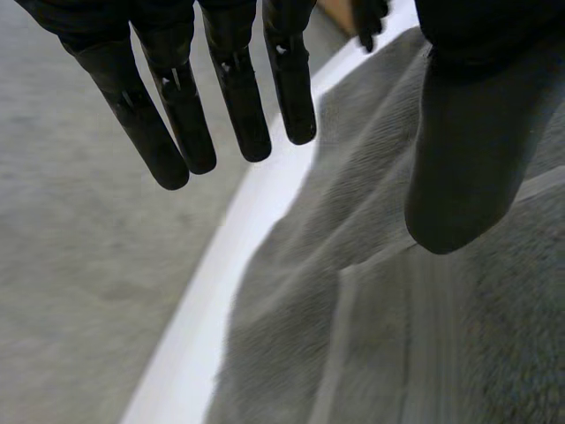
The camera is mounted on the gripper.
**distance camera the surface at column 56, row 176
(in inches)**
That's 23.5 in.

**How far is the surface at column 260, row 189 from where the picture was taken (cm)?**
It's about 70.0 cm away.

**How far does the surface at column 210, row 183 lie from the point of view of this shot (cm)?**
Roughly 77.0 cm.

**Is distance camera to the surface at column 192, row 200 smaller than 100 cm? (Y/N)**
Y

